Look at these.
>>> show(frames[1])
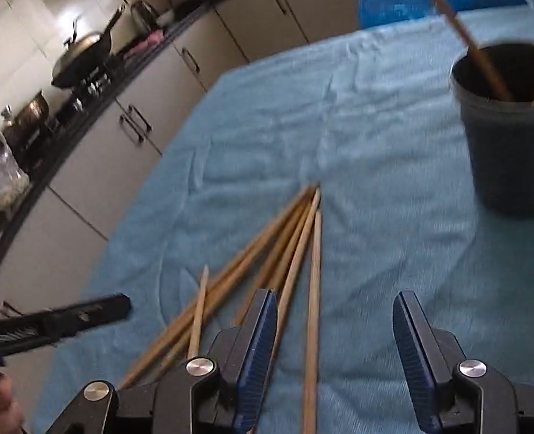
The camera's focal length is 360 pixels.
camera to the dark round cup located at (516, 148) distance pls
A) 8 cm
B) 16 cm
B
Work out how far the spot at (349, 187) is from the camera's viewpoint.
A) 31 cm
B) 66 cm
A
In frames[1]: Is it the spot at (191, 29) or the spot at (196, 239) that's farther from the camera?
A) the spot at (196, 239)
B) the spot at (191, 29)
B
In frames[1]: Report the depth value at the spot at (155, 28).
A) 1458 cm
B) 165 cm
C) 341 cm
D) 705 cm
B
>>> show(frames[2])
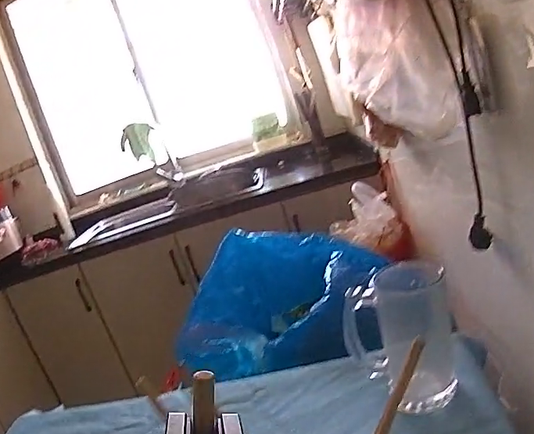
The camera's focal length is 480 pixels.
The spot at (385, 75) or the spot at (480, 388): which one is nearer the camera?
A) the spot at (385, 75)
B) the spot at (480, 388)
B
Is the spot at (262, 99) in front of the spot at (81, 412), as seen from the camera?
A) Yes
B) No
B
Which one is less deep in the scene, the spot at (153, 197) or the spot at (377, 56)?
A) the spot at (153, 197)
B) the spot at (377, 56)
B
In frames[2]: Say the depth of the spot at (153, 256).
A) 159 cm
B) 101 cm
A
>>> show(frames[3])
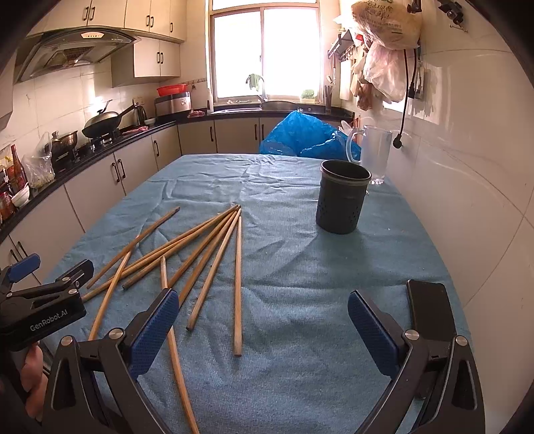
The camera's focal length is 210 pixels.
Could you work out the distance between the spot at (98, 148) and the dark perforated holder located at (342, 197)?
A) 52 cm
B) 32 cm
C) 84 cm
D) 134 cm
D
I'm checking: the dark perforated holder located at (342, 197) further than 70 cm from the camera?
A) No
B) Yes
A
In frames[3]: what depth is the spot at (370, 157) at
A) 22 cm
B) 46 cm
B
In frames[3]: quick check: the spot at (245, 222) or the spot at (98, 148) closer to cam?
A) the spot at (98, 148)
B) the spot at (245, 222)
B
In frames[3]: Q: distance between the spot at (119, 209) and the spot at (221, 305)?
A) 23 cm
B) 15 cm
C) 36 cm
C
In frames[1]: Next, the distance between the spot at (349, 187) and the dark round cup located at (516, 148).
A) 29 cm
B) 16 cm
B
